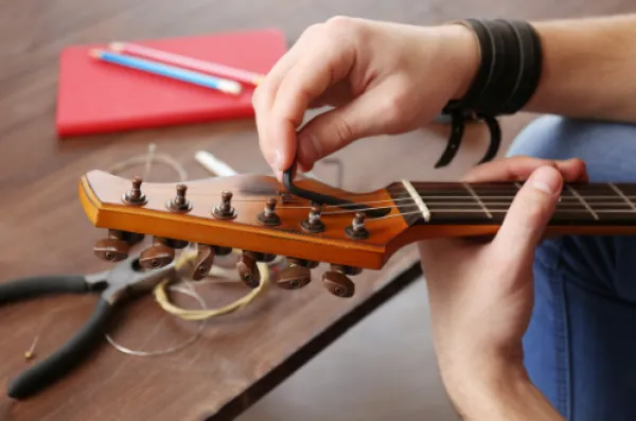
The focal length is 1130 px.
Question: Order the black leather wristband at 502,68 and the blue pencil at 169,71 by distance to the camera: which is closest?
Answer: black leather wristband

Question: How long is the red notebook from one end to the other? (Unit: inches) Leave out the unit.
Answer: 7.6

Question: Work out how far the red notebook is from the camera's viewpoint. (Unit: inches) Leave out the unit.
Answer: 36.3

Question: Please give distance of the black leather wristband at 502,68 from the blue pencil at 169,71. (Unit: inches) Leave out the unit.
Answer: 11.3

